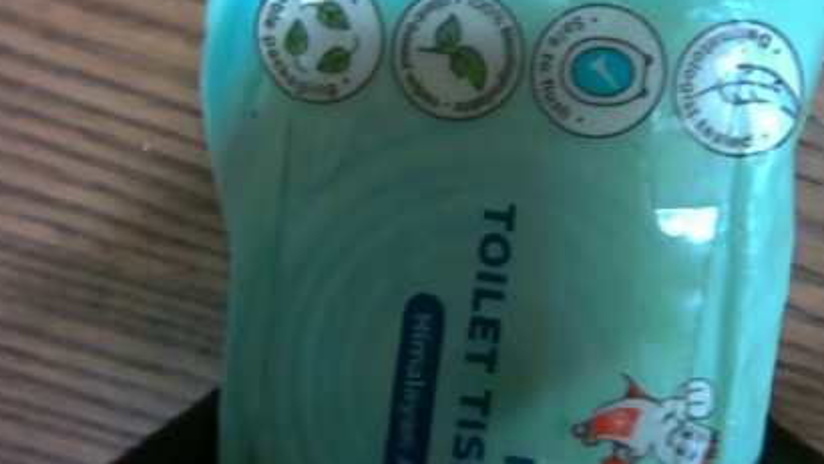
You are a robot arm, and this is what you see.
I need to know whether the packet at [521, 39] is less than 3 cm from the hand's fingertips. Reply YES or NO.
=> NO
